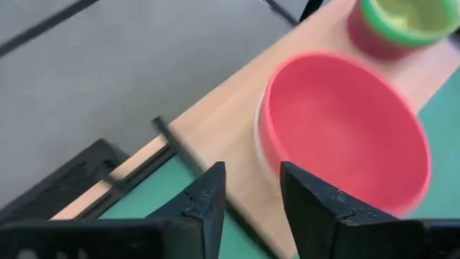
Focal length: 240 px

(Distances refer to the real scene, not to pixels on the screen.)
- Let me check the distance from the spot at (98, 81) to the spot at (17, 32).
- approximately 0.546 meters
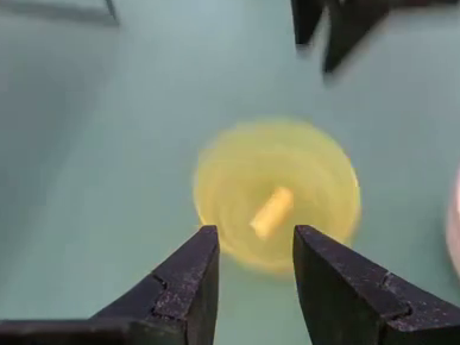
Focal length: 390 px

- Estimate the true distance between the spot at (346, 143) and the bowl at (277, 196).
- approximately 0.090 meters
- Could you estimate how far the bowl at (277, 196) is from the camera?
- approximately 0.324 meters
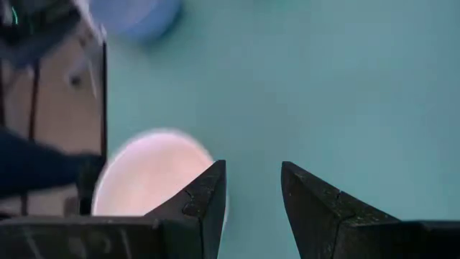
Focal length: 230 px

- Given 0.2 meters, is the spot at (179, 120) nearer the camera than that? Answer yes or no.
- no
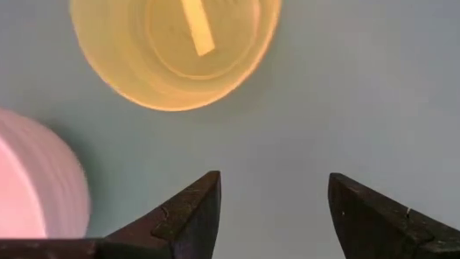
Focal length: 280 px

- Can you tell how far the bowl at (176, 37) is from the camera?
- approximately 0.196 meters
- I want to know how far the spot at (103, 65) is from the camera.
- approximately 0.167 meters
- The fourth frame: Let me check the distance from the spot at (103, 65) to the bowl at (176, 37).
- approximately 0.053 meters
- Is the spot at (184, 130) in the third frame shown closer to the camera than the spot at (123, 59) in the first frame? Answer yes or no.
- yes
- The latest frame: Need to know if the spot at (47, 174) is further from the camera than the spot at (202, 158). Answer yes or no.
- no
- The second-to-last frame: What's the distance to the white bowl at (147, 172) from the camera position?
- approximately 0.299 meters
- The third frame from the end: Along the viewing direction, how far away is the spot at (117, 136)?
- approximately 0.368 meters
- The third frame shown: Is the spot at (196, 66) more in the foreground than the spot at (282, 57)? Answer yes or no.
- no
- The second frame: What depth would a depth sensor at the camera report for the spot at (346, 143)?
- approximately 0.359 meters
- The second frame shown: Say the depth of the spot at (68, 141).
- approximately 0.366 meters
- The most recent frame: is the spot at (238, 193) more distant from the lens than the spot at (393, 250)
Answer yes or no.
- yes
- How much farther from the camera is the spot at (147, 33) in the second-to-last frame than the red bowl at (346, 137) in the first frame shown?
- 0.105 meters
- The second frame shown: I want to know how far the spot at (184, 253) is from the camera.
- approximately 0.085 meters
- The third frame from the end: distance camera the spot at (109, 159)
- approximately 0.355 meters
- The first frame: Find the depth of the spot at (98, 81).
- approximately 1.209 meters
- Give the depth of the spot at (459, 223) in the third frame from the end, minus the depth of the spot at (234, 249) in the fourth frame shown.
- 0.038 meters
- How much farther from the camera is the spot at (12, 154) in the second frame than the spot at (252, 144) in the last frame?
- 0.162 meters
